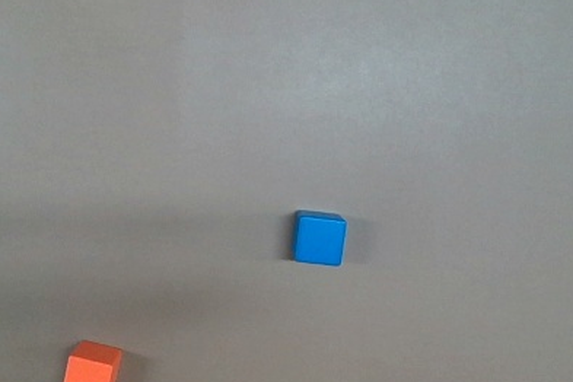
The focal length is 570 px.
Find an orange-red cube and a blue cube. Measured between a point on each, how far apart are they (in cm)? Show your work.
Orange-red cube: at (89, 373), depth ≈ 62.3 cm
Blue cube: at (320, 239), depth ≈ 59.3 cm
Offset across the image ≈ 29.2 cm
Depth offset = 62.3 - 59.3 = 3.0 cm
Total distance = √(offset across the image² + depth offset²) = √(29.2² + 3.0²) = 29.4 cm
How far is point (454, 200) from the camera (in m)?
0.636
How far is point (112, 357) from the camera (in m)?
0.644
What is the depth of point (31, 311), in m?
0.658
